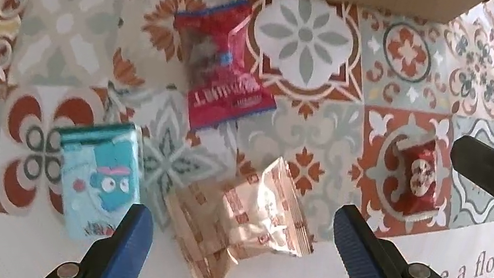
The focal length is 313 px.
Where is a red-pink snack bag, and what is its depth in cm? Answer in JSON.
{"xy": [222, 67], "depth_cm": 18.6}
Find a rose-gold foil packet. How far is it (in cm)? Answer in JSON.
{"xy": [242, 226], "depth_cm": 17.0}
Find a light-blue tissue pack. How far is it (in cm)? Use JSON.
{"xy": [99, 179], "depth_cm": 17.0}
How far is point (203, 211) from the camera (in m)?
0.181
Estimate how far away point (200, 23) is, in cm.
19.4
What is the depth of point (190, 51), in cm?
19.7
